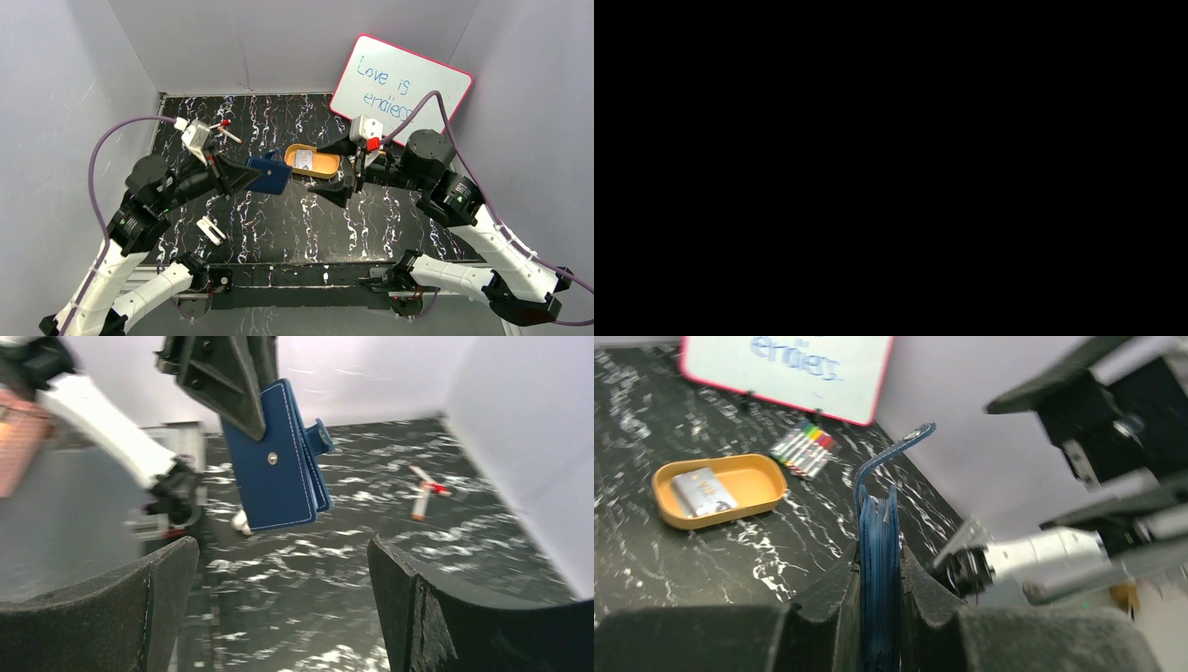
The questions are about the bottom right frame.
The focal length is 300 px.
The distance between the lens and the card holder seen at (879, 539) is 115 mm.
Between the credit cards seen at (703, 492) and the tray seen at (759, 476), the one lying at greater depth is the tray.
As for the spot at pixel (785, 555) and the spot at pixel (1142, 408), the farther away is the spot at pixel (785, 555).
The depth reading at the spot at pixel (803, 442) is 661 mm.
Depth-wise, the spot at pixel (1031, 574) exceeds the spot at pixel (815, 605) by 841 mm.
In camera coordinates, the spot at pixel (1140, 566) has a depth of 668 mm.
